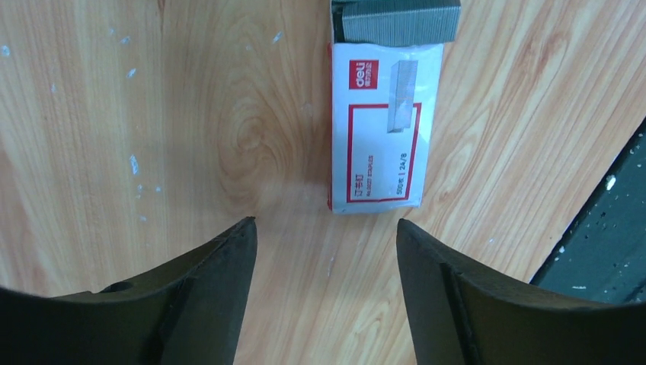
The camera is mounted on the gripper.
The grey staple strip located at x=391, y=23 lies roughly 85 mm from the fingertips.
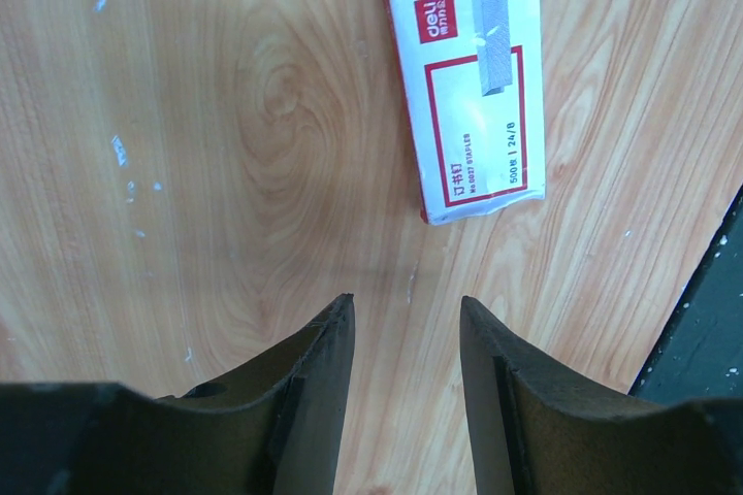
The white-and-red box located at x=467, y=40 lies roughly 81 mm from the fingertips.
